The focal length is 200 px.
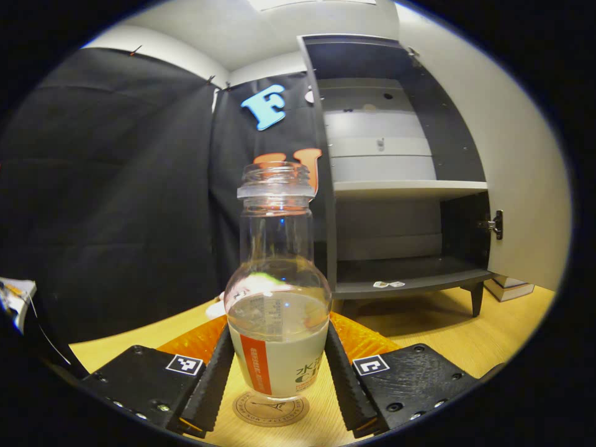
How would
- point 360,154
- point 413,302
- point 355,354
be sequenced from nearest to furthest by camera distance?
point 355,354 < point 413,302 < point 360,154

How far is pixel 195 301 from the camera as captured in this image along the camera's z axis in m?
0.741

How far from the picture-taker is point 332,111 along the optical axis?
0.589 metres

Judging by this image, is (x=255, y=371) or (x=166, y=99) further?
(x=166, y=99)

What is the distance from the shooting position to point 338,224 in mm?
560

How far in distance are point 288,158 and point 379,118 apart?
0.426 metres

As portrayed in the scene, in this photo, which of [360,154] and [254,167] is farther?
[360,154]

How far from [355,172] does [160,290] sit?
2.866ft

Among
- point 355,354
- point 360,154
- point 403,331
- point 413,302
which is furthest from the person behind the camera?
point 360,154

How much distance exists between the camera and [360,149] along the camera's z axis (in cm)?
56.1

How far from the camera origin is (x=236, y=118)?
35.29 inches

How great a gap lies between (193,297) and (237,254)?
12.24 inches

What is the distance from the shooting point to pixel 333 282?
319mm

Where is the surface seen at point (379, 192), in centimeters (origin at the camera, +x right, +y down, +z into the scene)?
(14.8, -6.4, 33.3)

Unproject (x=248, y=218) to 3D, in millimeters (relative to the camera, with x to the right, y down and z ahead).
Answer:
(-24, -3, 96)

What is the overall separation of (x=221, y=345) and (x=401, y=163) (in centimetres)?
64.4

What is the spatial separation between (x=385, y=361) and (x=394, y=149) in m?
0.637

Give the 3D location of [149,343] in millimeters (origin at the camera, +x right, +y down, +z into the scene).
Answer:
(-291, 274, 242)

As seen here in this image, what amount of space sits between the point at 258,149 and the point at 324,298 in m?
0.896

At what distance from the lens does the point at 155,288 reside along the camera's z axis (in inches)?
23.74

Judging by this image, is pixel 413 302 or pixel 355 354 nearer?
pixel 355 354

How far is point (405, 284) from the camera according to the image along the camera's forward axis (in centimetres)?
30.4

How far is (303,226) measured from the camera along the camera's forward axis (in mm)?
99
